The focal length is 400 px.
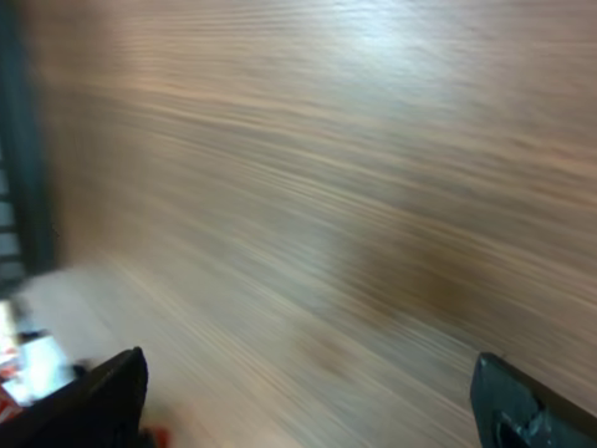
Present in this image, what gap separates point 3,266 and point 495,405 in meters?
0.52

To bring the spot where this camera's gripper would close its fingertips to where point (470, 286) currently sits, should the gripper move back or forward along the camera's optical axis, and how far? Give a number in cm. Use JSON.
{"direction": "forward", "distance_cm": 3.6}

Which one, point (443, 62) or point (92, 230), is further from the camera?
point (92, 230)

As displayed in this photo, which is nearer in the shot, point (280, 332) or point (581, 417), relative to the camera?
point (581, 417)

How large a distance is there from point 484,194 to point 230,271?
0.15 metres

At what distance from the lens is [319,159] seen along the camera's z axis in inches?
6.48

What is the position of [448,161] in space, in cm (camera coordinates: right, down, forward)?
(4.8, -2.0, 12.6)

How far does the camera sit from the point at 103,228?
0.36m

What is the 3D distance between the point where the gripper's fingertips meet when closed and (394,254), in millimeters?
68

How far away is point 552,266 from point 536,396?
0.06 m

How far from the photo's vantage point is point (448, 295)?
0.14 metres

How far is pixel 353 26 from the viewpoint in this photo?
13.9cm

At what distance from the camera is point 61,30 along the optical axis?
326 mm

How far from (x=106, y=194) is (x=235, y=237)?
176 millimetres

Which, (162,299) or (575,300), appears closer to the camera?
(575,300)

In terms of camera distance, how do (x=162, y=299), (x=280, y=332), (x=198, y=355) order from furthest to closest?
(x=162, y=299) → (x=198, y=355) → (x=280, y=332)

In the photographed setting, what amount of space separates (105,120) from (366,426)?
0.901 ft

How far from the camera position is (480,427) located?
0.292ft

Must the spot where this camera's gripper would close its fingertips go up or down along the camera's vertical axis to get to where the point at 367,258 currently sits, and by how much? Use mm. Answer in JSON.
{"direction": "up", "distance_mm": 21}

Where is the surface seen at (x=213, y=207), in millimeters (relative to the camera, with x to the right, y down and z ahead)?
(-48, -9, 228)

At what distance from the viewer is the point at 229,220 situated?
22.0 cm

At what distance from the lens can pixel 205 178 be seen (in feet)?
0.74

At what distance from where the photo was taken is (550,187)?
108mm

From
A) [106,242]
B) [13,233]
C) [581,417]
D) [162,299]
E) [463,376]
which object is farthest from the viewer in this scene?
[13,233]

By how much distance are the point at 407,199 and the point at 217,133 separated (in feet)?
0.37

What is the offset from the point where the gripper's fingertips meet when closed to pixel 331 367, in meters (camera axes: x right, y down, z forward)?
(0.013, 0.033, 0.094)

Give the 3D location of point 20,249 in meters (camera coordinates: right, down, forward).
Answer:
(-0.311, 0.029, 0.456)
